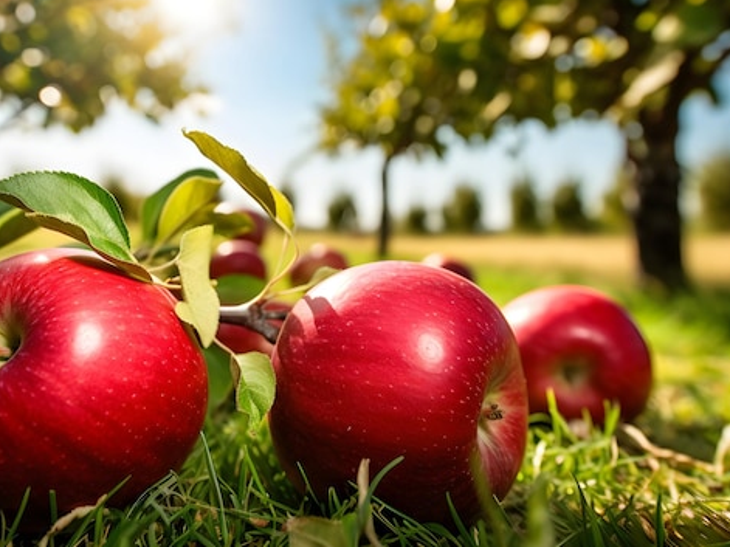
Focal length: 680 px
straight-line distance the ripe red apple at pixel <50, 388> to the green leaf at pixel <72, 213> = 46 millimetres
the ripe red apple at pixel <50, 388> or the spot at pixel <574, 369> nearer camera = The ripe red apple at pixel <50, 388>
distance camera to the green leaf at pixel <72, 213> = 183 millimetres
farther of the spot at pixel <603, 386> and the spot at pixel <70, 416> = The spot at pixel <603, 386>
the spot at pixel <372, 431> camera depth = 180 millimetres
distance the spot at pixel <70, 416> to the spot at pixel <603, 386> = 202 millimetres
